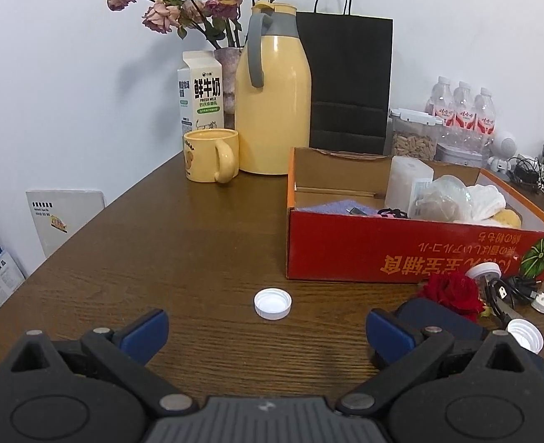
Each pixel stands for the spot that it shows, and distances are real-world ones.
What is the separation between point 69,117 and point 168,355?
0.951 meters

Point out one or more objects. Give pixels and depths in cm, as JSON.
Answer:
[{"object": "brown table", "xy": [187, 240], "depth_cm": 35.4}]

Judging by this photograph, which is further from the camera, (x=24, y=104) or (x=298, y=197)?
(x=24, y=104)

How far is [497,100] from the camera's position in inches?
25.21

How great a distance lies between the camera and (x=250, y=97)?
504 millimetres

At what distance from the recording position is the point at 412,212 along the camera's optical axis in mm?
364

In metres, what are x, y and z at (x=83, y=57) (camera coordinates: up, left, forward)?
(0.509, 0.571, 0.726)

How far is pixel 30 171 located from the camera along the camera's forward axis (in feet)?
3.021

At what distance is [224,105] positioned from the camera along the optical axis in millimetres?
630

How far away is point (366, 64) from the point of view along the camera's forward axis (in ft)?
1.883

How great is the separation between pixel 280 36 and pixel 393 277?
43.1 cm

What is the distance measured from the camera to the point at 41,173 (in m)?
0.920

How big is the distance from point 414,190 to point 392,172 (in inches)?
1.90

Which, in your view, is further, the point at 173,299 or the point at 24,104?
the point at 24,104

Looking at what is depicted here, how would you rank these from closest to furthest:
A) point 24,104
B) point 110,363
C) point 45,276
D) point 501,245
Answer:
point 110,363
point 501,245
point 45,276
point 24,104

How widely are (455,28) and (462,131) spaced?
0.912 feet

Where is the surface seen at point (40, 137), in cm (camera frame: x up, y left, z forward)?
(31.0, 82.3, 85.6)

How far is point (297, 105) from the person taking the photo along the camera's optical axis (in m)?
0.523
